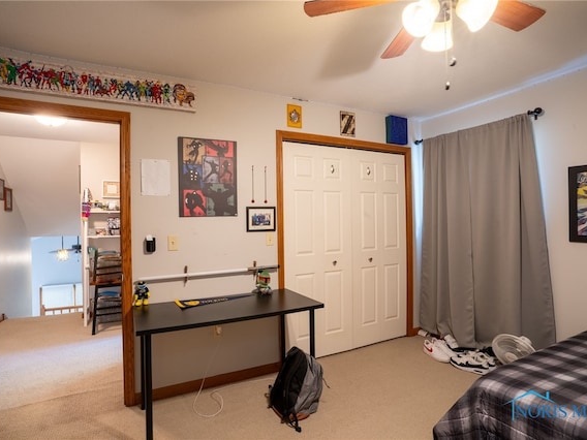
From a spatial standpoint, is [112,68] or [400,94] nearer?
[112,68]

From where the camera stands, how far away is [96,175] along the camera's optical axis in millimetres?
4559

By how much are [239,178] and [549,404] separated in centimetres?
234

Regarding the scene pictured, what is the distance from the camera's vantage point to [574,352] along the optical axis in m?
1.84

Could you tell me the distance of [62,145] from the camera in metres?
4.56

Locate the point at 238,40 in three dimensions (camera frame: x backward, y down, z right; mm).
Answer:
(-1999, -1110, -343)

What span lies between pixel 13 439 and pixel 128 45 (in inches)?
99.9

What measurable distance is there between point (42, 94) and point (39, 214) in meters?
4.16

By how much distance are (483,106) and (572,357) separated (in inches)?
90.6

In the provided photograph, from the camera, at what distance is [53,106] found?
216 cm

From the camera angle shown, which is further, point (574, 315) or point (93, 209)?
point (93, 209)

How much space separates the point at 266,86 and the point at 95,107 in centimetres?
128

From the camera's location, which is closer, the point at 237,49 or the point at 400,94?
the point at 237,49

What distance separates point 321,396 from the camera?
7.97 ft

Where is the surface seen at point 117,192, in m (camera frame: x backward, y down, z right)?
(-4.67, -0.40, -2.56)

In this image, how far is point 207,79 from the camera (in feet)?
8.33

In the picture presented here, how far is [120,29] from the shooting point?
186 cm

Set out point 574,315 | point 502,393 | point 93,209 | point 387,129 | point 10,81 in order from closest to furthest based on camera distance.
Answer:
1. point 502,393
2. point 10,81
3. point 574,315
4. point 387,129
5. point 93,209

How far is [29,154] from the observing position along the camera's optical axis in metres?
4.52

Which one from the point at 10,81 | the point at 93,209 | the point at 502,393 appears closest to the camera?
the point at 502,393

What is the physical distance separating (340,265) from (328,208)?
59 cm

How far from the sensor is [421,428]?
80.7 inches

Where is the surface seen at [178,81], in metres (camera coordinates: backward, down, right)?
(-2.49, -1.07, -0.89)
